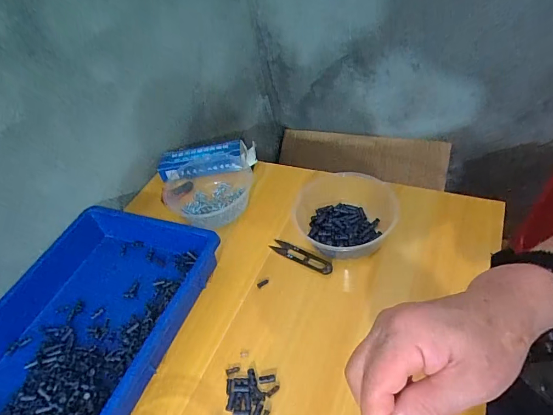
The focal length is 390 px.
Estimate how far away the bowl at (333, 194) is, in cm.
55.9
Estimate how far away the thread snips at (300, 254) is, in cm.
55.2
